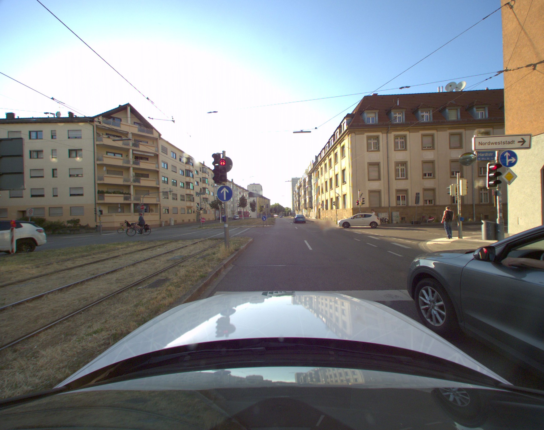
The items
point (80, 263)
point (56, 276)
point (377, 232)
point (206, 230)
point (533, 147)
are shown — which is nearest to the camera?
point (56, 276)

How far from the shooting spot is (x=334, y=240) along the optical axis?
36.5 feet

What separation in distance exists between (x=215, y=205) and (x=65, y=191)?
21061 mm

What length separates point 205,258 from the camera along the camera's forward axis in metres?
6.74

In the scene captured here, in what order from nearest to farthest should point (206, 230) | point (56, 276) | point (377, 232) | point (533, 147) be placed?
point (56, 276) → point (533, 147) → point (377, 232) → point (206, 230)

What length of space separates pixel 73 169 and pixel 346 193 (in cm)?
3919

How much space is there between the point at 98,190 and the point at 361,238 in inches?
1432

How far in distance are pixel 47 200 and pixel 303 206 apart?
54217mm

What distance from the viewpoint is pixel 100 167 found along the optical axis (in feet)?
99.7

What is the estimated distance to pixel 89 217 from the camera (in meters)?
29.6

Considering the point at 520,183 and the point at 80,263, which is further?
the point at 520,183

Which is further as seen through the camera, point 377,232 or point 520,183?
point 377,232

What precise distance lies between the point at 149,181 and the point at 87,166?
25.9 feet

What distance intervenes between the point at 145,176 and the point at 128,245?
32881 mm

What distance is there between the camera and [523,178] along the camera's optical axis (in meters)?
7.90

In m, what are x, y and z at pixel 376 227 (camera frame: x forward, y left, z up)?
(19.42, -9.58, -1.29)

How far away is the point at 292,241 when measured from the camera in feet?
36.2

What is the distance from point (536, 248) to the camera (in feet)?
7.64

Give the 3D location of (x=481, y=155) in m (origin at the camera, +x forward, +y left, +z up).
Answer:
(7.19, -7.26, 2.03)

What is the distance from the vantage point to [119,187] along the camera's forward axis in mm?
31931

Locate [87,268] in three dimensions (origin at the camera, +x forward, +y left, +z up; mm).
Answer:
(5967, 5519, -1591)

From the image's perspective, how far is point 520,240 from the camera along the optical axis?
1.87 meters

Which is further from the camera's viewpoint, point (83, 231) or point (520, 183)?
point (83, 231)
